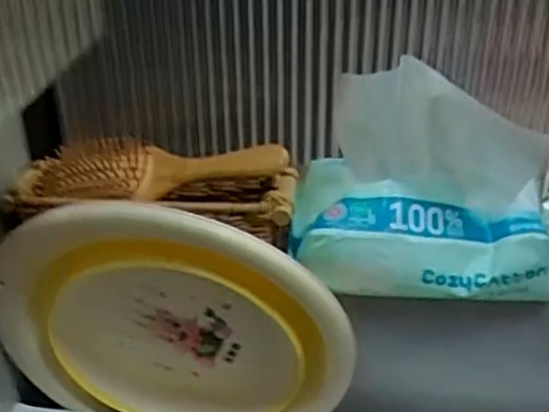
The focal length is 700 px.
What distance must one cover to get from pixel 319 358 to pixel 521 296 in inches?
6.22

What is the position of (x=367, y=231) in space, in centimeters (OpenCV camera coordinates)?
(6.9, 1.9, 52.6)

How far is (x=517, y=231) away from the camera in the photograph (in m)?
0.518

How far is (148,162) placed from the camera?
0.577 metres

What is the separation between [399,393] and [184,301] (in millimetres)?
198

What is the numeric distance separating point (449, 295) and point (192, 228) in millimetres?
200

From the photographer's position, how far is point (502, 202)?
1.791ft

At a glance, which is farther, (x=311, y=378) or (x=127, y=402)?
(x=127, y=402)

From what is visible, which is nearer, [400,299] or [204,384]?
[400,299]

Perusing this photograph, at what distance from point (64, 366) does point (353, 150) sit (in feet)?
1.009

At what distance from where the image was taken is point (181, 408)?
0.629 m

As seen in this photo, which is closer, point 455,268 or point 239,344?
point 455,268

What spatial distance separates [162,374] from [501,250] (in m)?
0.303

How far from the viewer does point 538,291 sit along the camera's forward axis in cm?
52.9

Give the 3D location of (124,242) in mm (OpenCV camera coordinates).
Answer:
(-103, 25, 478)

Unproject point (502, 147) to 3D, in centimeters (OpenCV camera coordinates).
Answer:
(16.9, -4.3, 52.8)

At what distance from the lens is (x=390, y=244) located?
1.718ft

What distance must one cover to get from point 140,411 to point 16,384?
0.113 meters

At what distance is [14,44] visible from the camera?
2.115ft

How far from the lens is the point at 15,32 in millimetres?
630

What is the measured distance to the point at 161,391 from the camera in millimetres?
620
